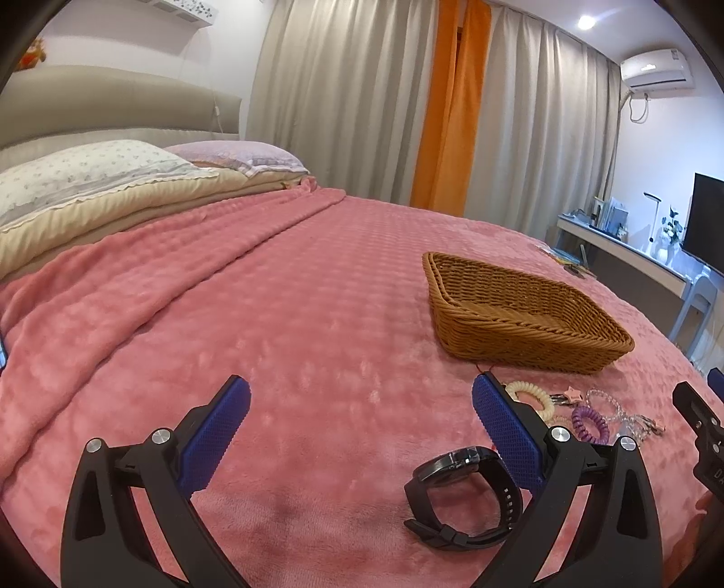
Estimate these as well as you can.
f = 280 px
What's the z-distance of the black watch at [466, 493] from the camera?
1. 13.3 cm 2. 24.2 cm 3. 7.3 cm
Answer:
1.
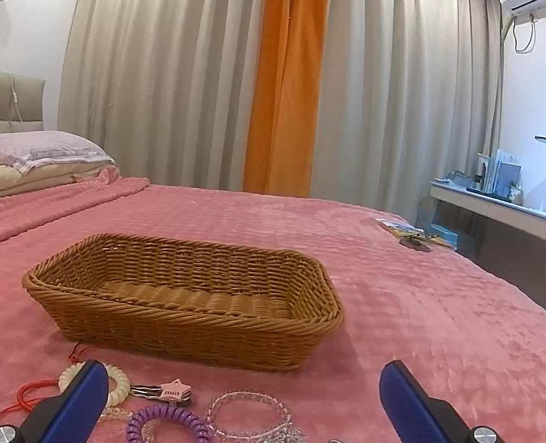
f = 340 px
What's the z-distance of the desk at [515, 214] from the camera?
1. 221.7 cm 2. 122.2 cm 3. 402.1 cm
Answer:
2.
